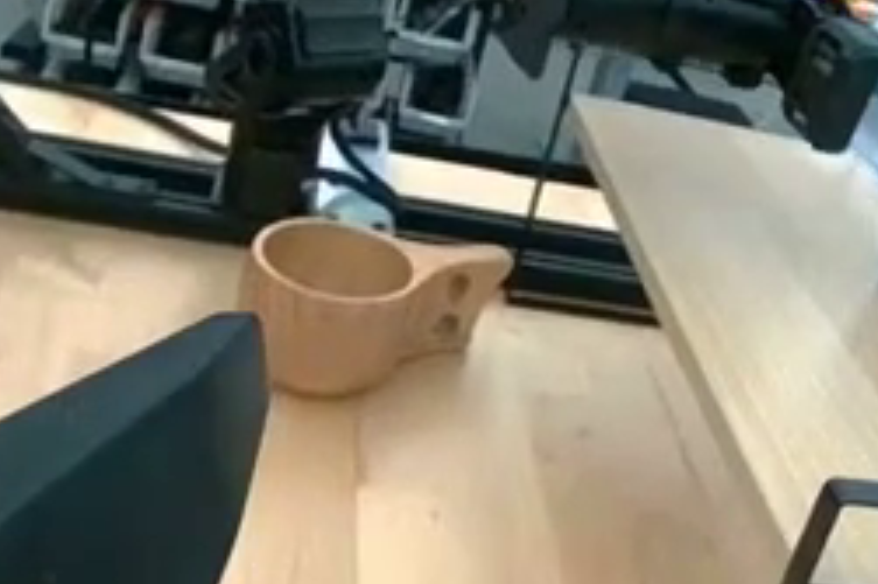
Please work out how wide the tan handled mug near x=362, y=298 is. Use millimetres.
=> Approximately 79 millimetres
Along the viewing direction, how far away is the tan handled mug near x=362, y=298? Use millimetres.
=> Approximately 560 millimetres
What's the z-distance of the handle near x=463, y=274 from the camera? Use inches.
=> Approximately 24.8 inches
